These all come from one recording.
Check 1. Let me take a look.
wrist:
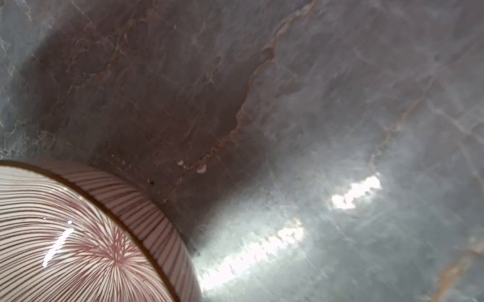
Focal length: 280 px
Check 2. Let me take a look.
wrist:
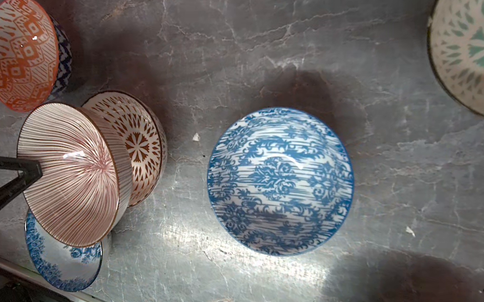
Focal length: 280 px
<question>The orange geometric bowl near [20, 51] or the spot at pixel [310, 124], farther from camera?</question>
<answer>orange geometric bowl near [20, 51]</answer>
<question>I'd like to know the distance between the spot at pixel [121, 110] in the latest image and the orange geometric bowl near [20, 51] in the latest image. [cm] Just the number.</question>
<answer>19.1</answer>
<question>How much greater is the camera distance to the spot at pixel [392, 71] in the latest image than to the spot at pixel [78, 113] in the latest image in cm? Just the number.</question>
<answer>6.6</answer>
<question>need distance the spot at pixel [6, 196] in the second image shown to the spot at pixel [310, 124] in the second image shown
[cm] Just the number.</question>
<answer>26.2</answer>
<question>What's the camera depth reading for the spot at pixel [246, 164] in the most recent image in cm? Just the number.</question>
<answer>28.7</answer>
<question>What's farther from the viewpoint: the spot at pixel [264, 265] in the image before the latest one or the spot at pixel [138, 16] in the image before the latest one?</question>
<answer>spot at pixel [264, 265] in the image before the latest one</answer>
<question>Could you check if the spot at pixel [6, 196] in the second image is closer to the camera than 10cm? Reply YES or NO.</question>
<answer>NO.</answer>
